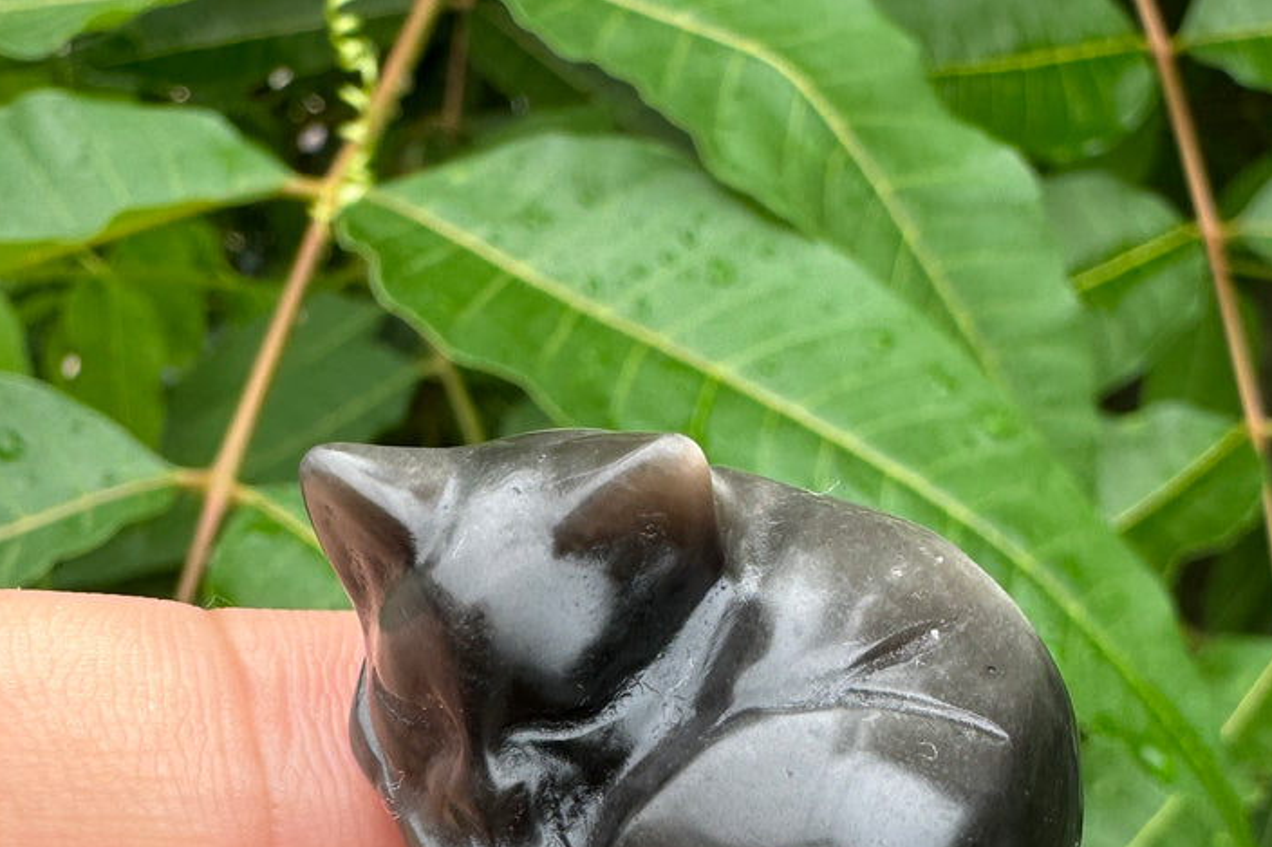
Pixel column 219, row 557 and the plant stem seen at column 1240, row 362 differ in depth, and the closer of them is pixel column 219, row 557.
The estimated depth of pixel column 564, row 781 from the camera is eighteen centimetres.
The scene depth at the sunlit leaf seen at column 776, row 385 is twenty centimetres.
The distance between the lens and pixel column 654, row 31 is twenty-one centimetres.
The actual distance between the plant stem seen at column 1240, row 362 and the sunlit leaf seen at column 776, row 385 is close to seven centimetres.
In this image, the depth of pixel column 147, row 147 is roughly twenty-one centimetres.
Taking depth into account, pixel column 654, row 31 and pixel column 564, row 781 are seven centimetres apart.
The 3D distance between pixel column 219, row 557 and pixel column 147, row 147 comes to three centimetres.
